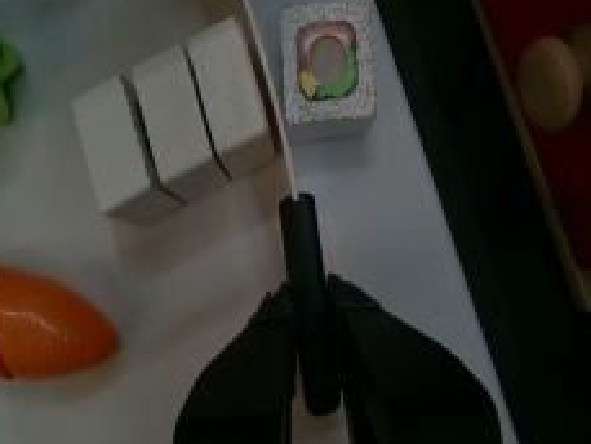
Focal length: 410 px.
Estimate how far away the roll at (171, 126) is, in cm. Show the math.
Real size ~ 2.2 cm
Edge pixels: (148, 134), (202, 117)
Apparent size = sqrt((202 - 148)**2 + (134 - 117)**2) = 57 px
Distance from the camera = focal length * real size / apparent size = 410 * 2.2 / 57 = 15.8 cm
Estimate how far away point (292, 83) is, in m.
0.177
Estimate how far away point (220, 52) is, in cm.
16.2
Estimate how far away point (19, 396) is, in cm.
21.0
